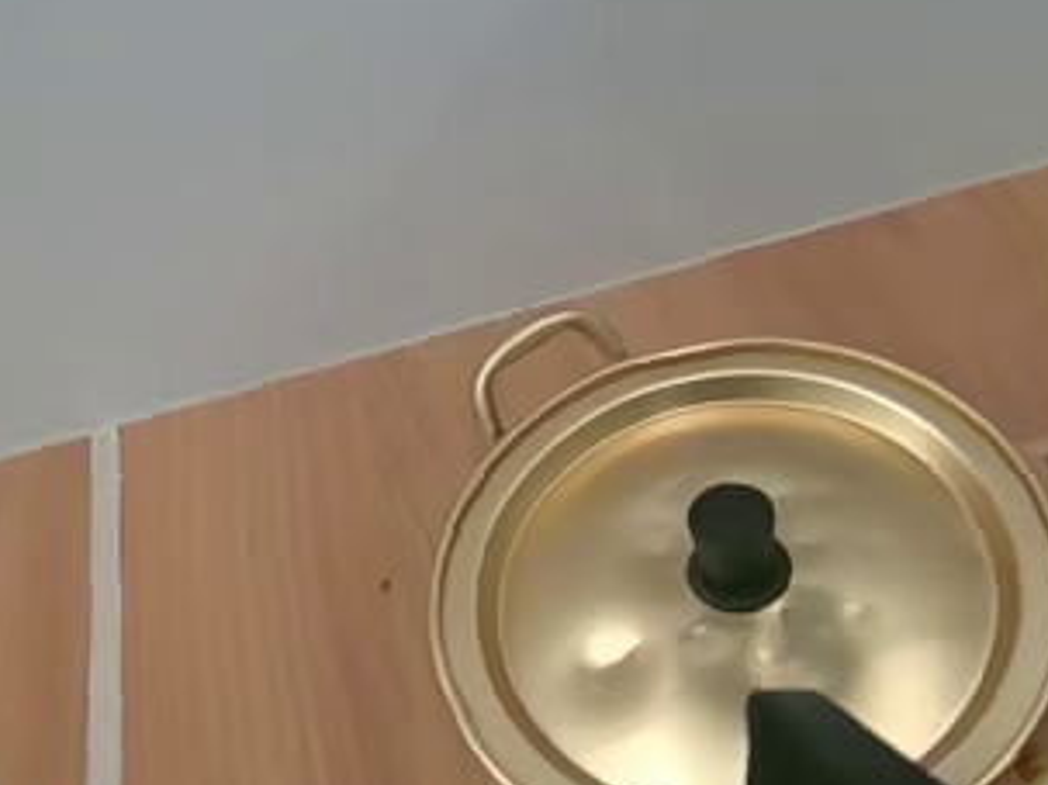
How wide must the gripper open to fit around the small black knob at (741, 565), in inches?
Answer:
1
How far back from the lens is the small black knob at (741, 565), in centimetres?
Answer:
35
